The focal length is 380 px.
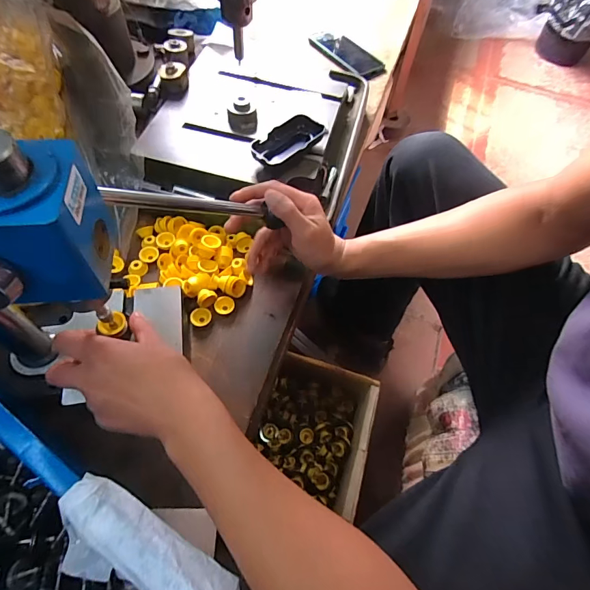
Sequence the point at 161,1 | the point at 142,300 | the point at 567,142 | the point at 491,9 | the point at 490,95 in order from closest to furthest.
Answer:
the point at 142,300 < the point at 161,1 < the point at 567,142 < the point at 490,95 < the point at 491,9

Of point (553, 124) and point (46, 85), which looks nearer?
point (46, 85)

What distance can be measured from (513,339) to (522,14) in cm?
187.2

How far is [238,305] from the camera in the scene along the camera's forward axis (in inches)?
19.03

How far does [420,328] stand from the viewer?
94.6cm

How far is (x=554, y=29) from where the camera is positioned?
4.620ft

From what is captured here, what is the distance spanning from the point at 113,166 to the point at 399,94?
995mm

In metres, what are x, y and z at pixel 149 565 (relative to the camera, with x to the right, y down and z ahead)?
(-0.091, 0.171, 0.241)

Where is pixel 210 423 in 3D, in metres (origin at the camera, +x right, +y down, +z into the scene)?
(-0.062, 0.095, 0.280)

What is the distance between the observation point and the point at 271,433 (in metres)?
0.688

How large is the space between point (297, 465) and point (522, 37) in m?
1.967

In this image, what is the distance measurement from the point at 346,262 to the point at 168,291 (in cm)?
20.6

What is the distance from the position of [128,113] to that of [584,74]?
1.837 meters

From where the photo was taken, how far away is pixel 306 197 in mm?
417

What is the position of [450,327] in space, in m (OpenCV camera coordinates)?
(0.218, 0.046, 0.536)

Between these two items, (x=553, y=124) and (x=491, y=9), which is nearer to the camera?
(x=553, y=124)

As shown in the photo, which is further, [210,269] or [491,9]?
[491,9]

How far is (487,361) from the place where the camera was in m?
0.487

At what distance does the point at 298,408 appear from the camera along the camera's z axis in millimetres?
704

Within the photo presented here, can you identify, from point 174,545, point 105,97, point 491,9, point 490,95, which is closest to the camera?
point 174,545

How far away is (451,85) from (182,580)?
1.697m

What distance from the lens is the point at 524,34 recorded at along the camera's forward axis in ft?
5.395

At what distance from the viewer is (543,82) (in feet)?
5.026
